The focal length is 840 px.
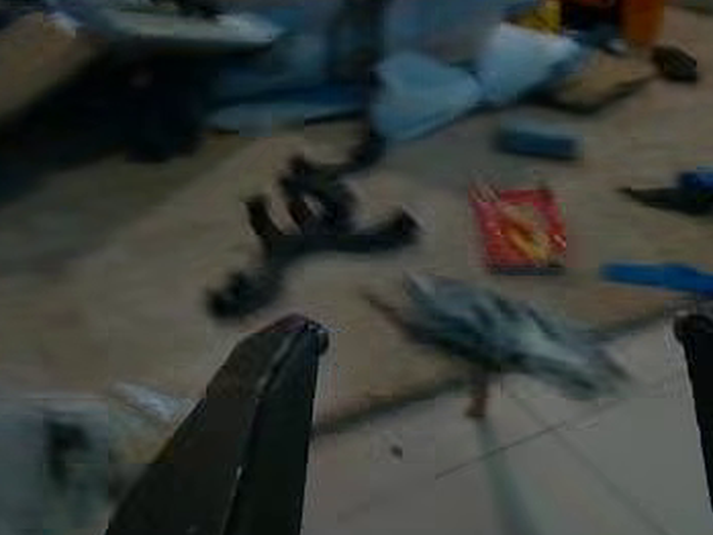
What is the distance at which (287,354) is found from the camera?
9.7 cm

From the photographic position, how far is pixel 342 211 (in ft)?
1.213

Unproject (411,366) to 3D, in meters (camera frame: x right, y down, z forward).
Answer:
(0.018, 0.032, 0.274)

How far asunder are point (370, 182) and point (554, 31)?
364 mm

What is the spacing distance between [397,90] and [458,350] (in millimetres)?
225

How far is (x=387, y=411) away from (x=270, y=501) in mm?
184

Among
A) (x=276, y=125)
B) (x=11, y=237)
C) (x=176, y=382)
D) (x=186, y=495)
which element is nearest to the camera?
(x=186, y=495)

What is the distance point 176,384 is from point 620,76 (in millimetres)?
422

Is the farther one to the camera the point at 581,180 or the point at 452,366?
the point at 581,180

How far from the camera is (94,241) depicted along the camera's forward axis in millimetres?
344

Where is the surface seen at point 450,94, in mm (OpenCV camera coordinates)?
(55, -101, 478)

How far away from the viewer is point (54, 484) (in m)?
0.223

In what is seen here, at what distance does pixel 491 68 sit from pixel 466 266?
0.694ft

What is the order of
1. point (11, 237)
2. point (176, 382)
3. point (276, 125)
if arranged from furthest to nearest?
1. point (276, 125)
2. point (11, 237)
3. point (176, 382)

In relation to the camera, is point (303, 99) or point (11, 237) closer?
point (11, 237)

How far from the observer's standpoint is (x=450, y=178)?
415 millimetres

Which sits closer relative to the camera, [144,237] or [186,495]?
[186,495]

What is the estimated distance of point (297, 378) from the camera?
0.099 metres

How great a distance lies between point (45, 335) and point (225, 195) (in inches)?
4.89

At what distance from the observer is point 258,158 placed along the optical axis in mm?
427

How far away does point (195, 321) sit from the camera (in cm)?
29.5

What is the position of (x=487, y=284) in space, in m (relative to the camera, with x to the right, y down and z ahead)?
(0.050, 0.006, 0.316)

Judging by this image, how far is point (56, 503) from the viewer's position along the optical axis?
8.64 inches
